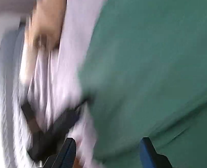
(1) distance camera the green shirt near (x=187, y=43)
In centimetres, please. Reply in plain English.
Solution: The camera is separated from the green shirt near (x=187, y=43) by 11.7 cm.
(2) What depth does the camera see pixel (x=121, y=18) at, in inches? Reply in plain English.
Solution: From where the picture was taken, pixel (x=121, y=18) is about 8.2 in away.
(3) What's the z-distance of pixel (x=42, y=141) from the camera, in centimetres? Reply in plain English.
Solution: From the viewpoint of this photo, pixel (x=42, y=141) is 21.9 cm away.
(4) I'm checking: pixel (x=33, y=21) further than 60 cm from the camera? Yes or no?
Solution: yes
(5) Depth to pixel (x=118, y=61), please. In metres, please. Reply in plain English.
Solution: Pixel (x=118, y=61) lies at roughly 0.218 m from the camera.
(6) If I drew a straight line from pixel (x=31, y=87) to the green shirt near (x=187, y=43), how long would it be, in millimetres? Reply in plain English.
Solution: The 3D distance between pixel (x=31, y=87) and the green shirt near (x=187, y=43) comes to 1096 mm.
